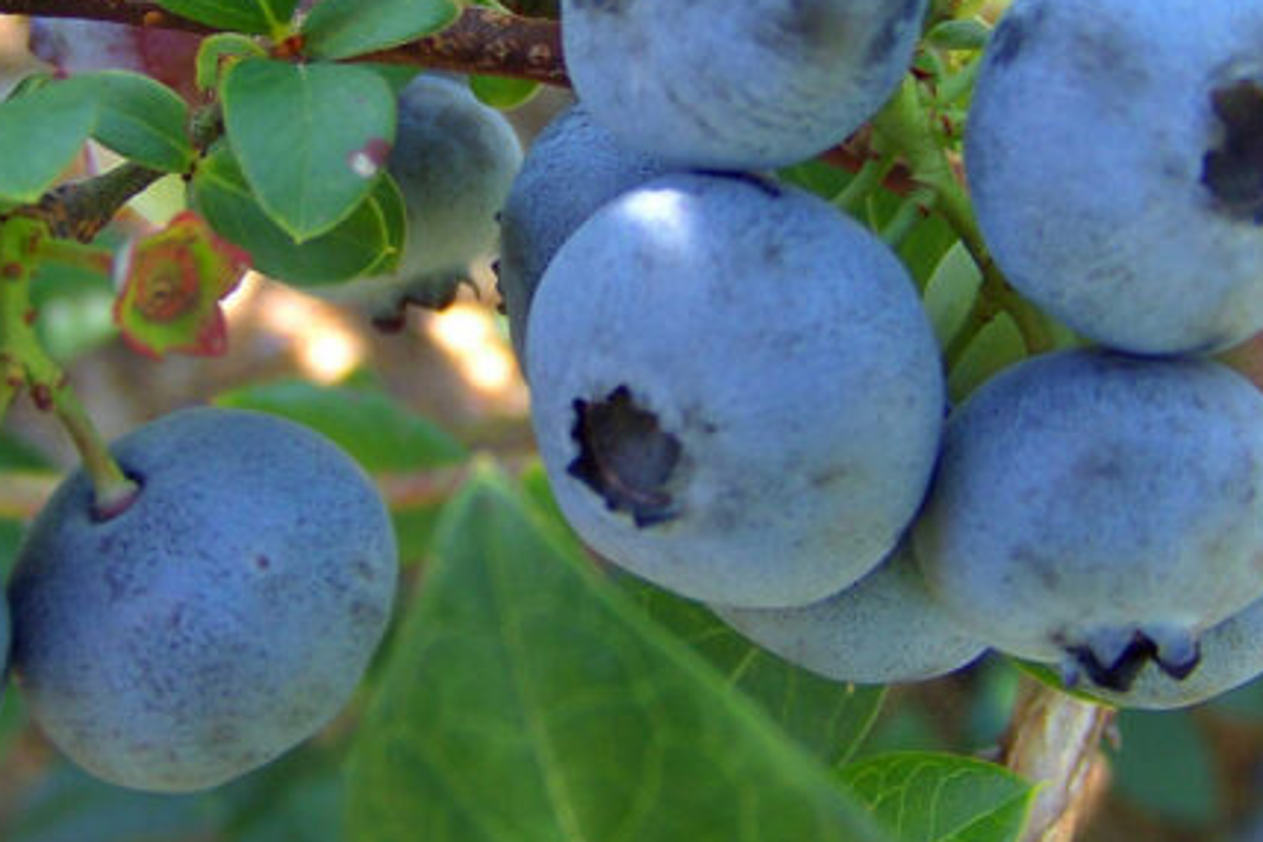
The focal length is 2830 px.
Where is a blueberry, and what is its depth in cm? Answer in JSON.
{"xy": [734, 390], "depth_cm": 10.1}
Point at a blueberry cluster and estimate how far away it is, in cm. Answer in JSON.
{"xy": [828, 337], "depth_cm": 10.2}
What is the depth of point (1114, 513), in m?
0.104
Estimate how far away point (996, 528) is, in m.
0.106
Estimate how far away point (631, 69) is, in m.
0.105
